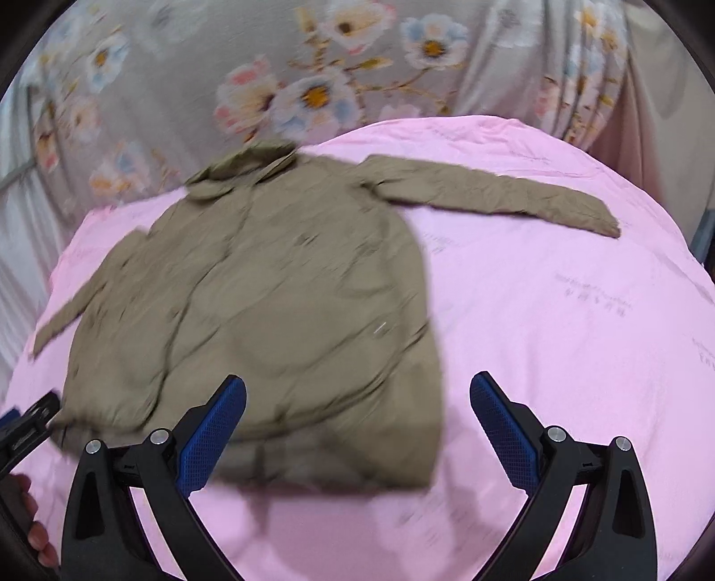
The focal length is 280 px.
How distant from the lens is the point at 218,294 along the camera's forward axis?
0.822ft

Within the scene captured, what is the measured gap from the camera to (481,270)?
1.014 feet

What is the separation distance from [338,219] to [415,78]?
50.6cm

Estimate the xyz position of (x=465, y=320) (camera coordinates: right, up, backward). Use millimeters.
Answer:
(106, -19, -263)

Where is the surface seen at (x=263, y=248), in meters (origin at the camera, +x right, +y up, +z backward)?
(-0.119, 0.065, -0.324)

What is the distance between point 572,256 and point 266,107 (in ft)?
2.42

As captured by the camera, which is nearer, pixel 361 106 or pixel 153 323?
pixel 153 323

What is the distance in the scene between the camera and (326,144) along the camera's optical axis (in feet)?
2.07

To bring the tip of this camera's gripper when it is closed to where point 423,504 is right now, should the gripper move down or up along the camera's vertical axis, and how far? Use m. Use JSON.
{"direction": "down", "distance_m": 0.102}

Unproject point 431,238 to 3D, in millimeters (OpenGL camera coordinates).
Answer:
(97, 83, -354)

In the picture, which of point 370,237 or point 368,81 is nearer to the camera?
point 370,237

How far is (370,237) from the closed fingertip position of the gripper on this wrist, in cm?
19.5

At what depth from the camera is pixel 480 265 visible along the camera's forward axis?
314mm

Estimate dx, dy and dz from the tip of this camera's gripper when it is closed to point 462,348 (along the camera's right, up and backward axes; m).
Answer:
(0.095, -0.008, -0.113)

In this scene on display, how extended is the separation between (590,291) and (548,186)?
25.0cm

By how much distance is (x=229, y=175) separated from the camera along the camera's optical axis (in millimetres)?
549

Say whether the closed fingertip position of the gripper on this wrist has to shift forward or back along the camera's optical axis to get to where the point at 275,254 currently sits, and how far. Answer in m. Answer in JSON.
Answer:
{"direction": "forward", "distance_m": 0.176}

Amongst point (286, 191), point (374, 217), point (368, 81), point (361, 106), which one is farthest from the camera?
point (361, 106)

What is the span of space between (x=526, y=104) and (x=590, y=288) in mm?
586

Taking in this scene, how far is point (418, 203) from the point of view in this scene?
0.40m

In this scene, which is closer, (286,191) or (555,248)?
(555,248)

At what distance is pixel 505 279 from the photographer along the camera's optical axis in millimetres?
295

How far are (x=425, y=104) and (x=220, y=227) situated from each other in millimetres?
593

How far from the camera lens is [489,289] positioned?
0.29 metres

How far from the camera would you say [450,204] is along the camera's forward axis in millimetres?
394

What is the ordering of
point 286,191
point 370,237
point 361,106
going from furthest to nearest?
point 361,106 > point 286,191 > point 370,237

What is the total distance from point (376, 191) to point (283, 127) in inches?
16.79
